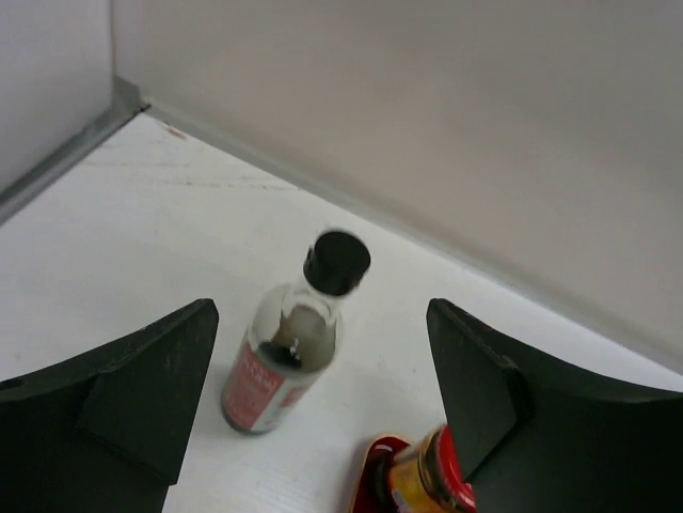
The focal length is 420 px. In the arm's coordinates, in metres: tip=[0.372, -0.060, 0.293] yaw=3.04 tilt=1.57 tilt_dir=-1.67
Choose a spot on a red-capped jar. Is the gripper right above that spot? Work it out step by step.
Red-capped jar: pixel (418, 480)
Going straight down, the gripper lands at: (207, 478)
Offset right in the picture ≈ 0.149 m
Offset up in the picture ≈ -0.009 m
Picture right, in the arm's axes = (cos(yaw), sin(yaw)) = (cos(3.04), sin(3.04)) = (-0.995, 0.101)
Picture up, in the arm's axes = (-sin(yaw), cos(yaw)) = (-0.101, -0.995)
Move = offset right × picture right + offset up × picture up = 0.149 × (-0.995, 0.101) + (-0.009) × (-0.101, -0.995) = (-0.147, 0.024) m
Goal = tip + move = (0.372, -0.060) + (-0.147, 0.024) = (0.225, -0.036) m
Length of the move = √((-0.147)² + 0.024²) = 0.149 m
Lined up (within 0.02 m)? 0.149 ≥ 0.02, so no
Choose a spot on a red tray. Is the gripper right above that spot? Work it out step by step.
Red tray: pixel (387, 442)
Going straight down, the gripper lands at: (207, 478)
Offset right in the picture ≈ 0.165 m
Offset up in the picture ≈ 0.041 m
Picture right, in the arm's axes = (cos(yaw), sin(yaw)) = (cos(3.04), sin(3.04)) = (-0.995, 0.101)
Picture up, in the arm's axes = (-sin(yaw), cos(yaw)) = (-0.101, -0.995)
Move = offset right × picture right + offset up × picture up = 0.165 × (-0.995, 0.101) + 0.041 × (-0.101, -0.995) = (-0.168, -0.024) m
Goal = tip + move = (0.372, -0.060) + (-0.168, -0.024) = (0.204, -0.084) m
Length of the move = √((-0.168)² + (-0.024)²) = 0.170 m
Lined up (within 0.02 m)? 0.170 ≥ 0.02, so no
